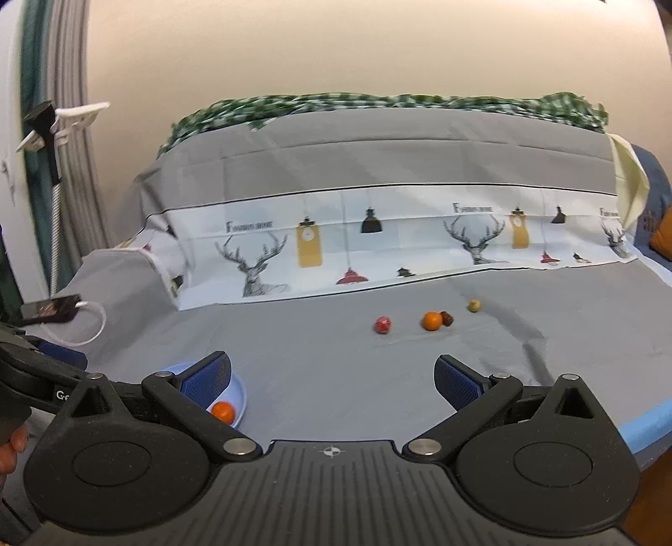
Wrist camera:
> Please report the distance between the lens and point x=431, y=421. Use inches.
~15 in.
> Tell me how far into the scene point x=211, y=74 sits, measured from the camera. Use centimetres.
~82 cm.
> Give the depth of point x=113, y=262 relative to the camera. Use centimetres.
~57 cm.
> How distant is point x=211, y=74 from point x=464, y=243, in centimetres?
~97 cm.
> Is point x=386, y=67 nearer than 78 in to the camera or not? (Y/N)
Y.
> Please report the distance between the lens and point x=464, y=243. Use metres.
~0.83 m.
